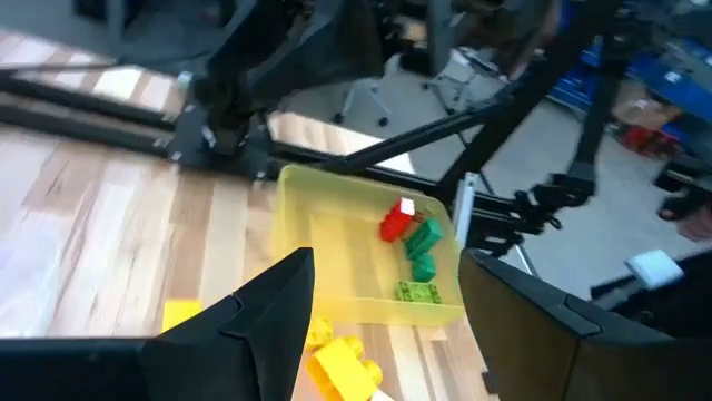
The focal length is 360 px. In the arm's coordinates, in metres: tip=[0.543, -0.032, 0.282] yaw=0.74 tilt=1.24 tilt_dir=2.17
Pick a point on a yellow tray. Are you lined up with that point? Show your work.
Yellow tray: pixel (335, 233)
Spot straight below the gripper: below the picture
Gap right in the picture ≈ 0.067 m
Gap up in the picture ≈ 0.294 m
Picture right, in the arm's axes = (cos(yaw), sin(yaw)) = (cos(0.74), sin(0.74)) = (0.738, 0.674)
Picture up, in the arm's axes = (-sin(yaw), cos(yaw)) = (-0.674, 0.738)
Move = gap right × picture right + gap up × picture up = 0.067 × (0.738, 0.674) + 0.294 × (-0.674, 0.738) = (-0.149, 0.262) m
Goal = tip + move = (0.543, -0.032) + (-0.149, 0.262) = (0.394, 0.230) m
Length of the move = √((-0.149)² + 0.262²) = 0.301 m
Lined up (within 0.02 m)? 0.301 ≥ 0.02, so no
